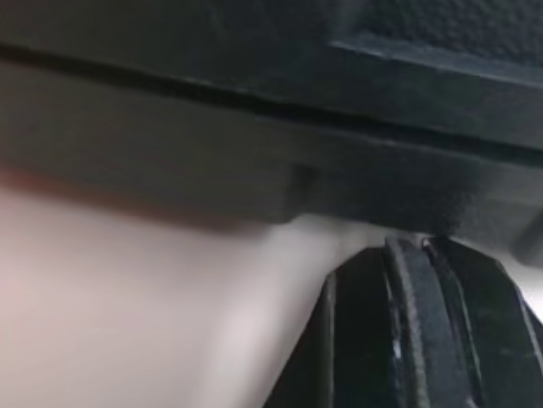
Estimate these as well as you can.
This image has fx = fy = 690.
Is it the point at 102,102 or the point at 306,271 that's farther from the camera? the point at 306,271
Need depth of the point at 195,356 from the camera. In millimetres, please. 90 mm
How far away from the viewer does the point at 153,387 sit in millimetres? 88 mm
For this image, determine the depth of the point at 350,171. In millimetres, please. 77 mm
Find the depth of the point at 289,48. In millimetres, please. 62 mm
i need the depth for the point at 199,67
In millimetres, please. 65 mm
